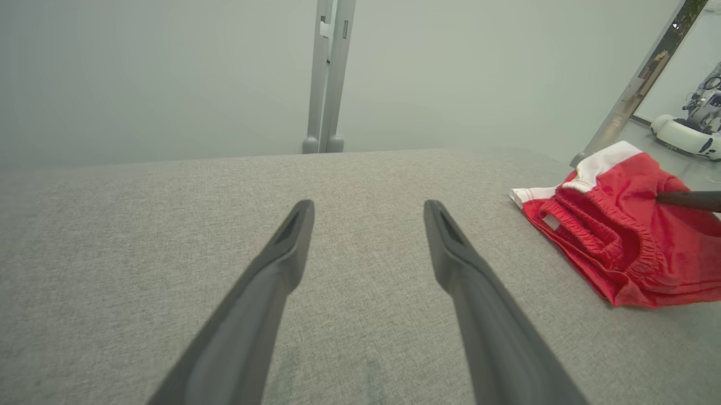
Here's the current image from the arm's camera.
closer: the point at (191, 130) or the shorts at pixel (619, 236) ... The shorts at pixel (619, 236).
Euclidean distance the grey post at pixel (332, 86) to the shorts at pixel (619, 236) ... 57.1 cm.
the grey post at pixel (332, 86) depth ... 63.4 cm.
estimated 3D distance, the point at (605, 383) to the point at (191, 130) ... 68.7 cm.
the point at (101, 176) camera range ... 25.8 cm.
depth at the point at (142, 390) ... 12.7 cm.
larger camera distance the point at (536, 154) or the point at (144, 350) ... The point at (536, 154).
